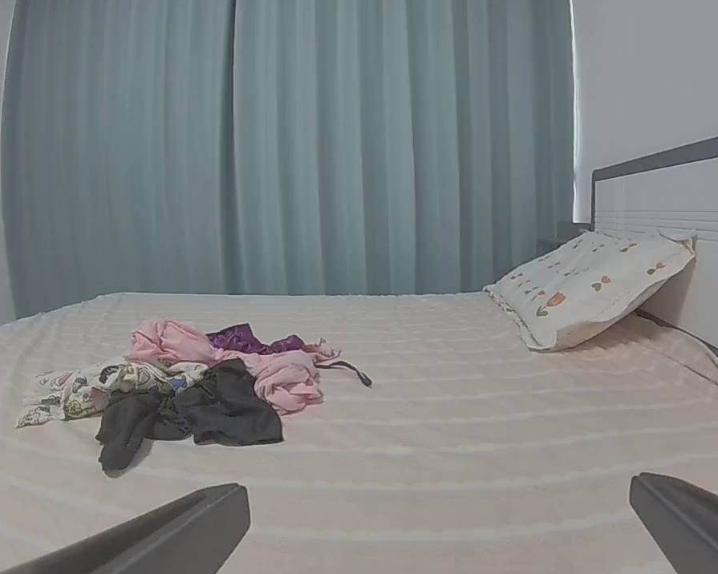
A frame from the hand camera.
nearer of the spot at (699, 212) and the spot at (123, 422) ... spot at (123, 422)
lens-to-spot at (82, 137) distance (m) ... 2.08
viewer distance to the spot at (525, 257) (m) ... 1.80
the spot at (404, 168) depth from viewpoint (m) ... 1.79
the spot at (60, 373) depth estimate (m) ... 0.68
